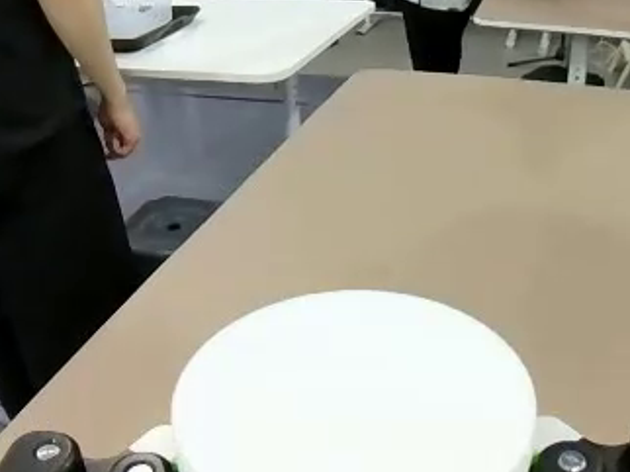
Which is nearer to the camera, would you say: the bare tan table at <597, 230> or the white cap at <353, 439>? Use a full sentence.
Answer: Of the bare tan table at <597, 230> and the white cap at <353, 439>, the shallower in depth is the white cap.
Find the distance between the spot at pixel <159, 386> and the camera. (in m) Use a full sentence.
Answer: From the viewpoint of this photo, the spot at pixel <159, 386> is 0.495 m away.
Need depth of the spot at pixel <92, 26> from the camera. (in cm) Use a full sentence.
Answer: From the lens, the spot at pixel <92, 26> is about 93.5 cm away.
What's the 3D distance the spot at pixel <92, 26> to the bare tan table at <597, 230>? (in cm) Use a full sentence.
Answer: A straight line from the spot at pixel <92, 26> to the bare tan table at <597, 230> would be 71.5 cm long.
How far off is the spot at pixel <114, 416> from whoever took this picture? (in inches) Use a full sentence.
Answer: The spot at pixel <114, 416> has a depth from the camera of 18.5 in.
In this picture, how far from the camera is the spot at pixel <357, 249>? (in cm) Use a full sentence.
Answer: From the lens, the spot at pixel <357, 249> is about 64.2 cm away.
